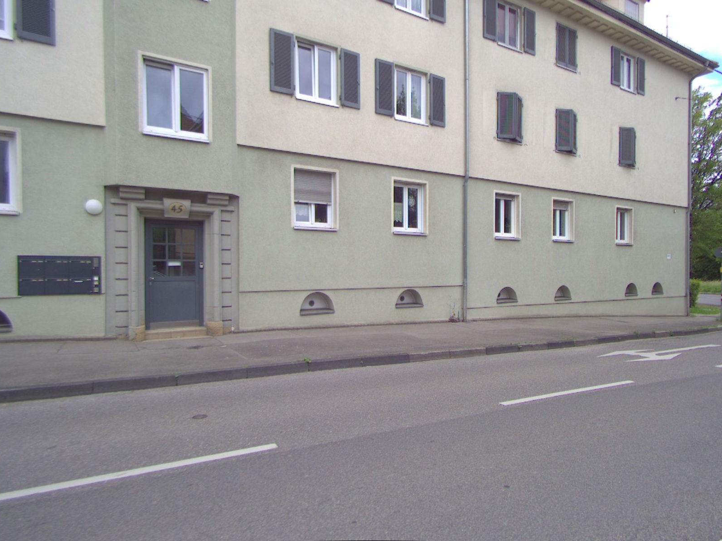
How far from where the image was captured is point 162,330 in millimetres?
9429

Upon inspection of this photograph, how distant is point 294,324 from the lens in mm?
10803

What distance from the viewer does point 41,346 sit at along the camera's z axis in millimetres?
7878

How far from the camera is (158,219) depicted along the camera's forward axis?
9606mm

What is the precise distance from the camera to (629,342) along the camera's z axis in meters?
10.9

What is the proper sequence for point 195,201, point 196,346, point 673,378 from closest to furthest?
point 673,378
point 196,346
point 195,201

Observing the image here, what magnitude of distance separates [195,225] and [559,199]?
1253cm

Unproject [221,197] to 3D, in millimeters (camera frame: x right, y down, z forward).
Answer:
(-3041, -1534, 9774)

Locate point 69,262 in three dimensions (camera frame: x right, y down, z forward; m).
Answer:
(-5.48, -0.15, 8.52)

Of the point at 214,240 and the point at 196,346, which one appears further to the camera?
the point at 214,240

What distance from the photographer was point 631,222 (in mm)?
18072

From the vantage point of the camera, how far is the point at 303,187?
11056 millimetres

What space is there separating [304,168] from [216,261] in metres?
3.09

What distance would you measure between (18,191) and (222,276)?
386 centimetres

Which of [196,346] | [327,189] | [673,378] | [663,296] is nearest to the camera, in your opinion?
[673,378]

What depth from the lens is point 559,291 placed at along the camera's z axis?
53.5ft

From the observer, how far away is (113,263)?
29.3 feet

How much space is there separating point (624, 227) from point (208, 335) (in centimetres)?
1669

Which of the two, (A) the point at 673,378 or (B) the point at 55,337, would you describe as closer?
(A) the point at 673,378

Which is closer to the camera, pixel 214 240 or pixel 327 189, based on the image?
pixel 214 240

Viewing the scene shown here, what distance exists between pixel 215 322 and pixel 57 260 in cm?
308

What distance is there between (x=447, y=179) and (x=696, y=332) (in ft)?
29.5

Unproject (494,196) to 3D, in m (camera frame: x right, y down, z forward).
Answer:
(4.77, -2.53, 15.76)
